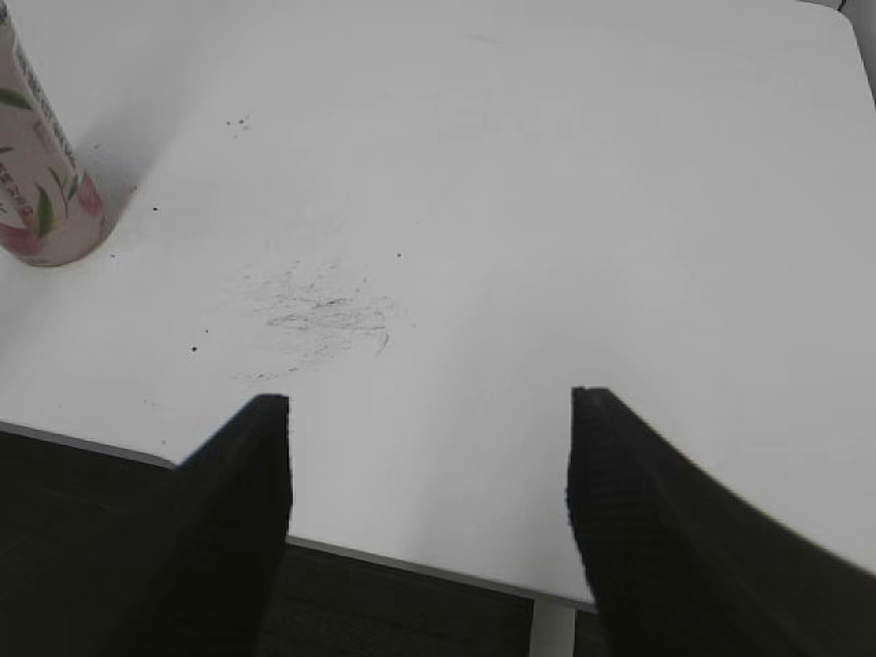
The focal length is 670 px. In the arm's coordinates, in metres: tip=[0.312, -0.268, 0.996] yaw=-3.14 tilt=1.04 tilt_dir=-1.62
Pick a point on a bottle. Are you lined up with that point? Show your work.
Bottle: at (52, 219)
Spot straight below the gripper: (380, 646)
Gap right in the image ~ -0.198 m
Gap up in the image ~ 0.219 m
Image right, in the arm's axes = (cos(yaw), sin(yaw)) = (cos(-3.14), sin(-3.14)) = (-1.000, -0.002)
Image up, in the arm's axes = (-sin(yaw), cos(yaw)) = (0.002, -1.000)
Move = gap right * image right + gap up * image up = -0.198 * (-1.000, -0.002) + 0.219 * (0.002, -1.000) = (0.198, -0.219) m
Target = tip + move = (0.312, -0.268) + (0.198, -0.219) = (0.510, -0.487) m
Length of the move = sqrt(0.198**2 + (-0.219)**2) = 0.295 m
Lined up (within 0.02 m)? 0.295 >= 0.02, so no
